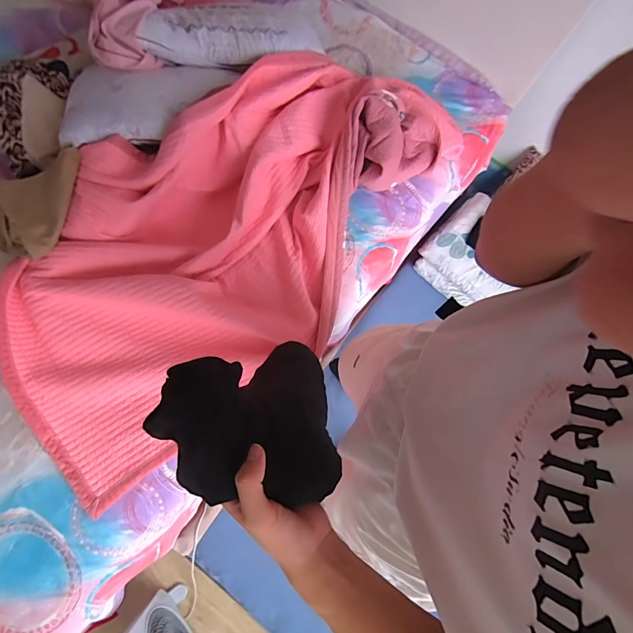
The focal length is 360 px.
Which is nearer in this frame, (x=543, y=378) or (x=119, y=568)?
(x=543, y=378)

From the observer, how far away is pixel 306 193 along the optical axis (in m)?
1.18

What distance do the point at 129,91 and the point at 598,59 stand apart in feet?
5.18

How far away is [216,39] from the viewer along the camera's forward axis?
116.3 cm

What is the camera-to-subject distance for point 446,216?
5.414 ft

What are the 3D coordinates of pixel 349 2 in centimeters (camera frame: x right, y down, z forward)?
(13.3, -127.6, 149.2)

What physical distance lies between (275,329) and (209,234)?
0.43 m

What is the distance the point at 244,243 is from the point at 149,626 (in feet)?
3.86

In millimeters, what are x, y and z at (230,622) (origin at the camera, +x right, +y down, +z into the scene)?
(-315, 1114, 1294)

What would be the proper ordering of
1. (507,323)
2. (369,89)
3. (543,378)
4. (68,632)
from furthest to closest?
(369,89)
(68,632)
(507,323)
(543,378)

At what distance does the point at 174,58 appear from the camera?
45.14 inches

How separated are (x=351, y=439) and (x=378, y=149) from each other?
903mm

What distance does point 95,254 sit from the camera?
101.8cm

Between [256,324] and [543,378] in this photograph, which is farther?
[256,324]

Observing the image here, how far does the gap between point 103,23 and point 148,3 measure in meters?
0.17

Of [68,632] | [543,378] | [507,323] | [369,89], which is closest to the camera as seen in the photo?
[543,378]

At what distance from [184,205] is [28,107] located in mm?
577

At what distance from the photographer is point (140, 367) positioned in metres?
0.97

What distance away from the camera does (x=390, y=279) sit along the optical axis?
1.58 meters

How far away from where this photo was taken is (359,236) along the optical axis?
1200 mm

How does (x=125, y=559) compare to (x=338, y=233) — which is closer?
(x=125, y=559)

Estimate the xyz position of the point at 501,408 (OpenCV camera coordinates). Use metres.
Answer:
(0.148, 0.074, 0.292)

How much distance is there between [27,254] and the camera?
0.98 metres
